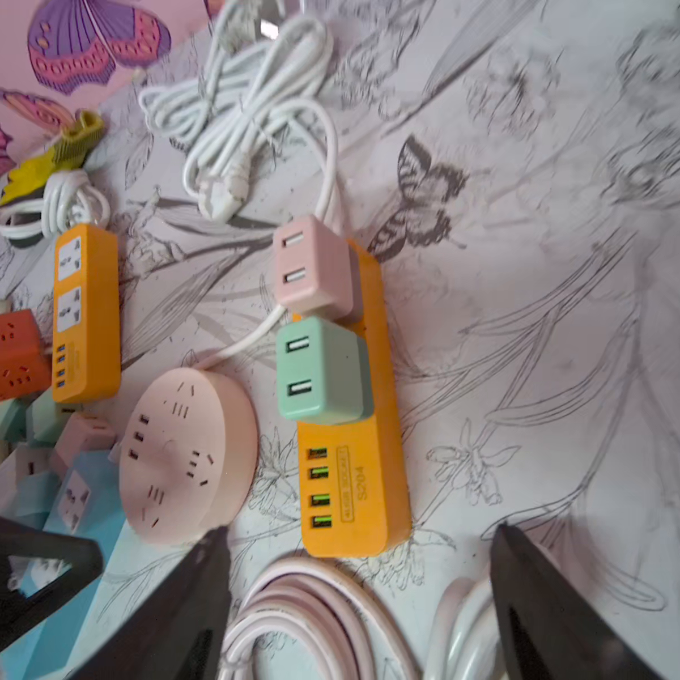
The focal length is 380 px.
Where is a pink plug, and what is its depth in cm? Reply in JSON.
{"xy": [315, 289], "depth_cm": 17.3}
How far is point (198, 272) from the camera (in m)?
0.335
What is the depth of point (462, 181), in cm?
23.0
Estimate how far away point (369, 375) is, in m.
0.195
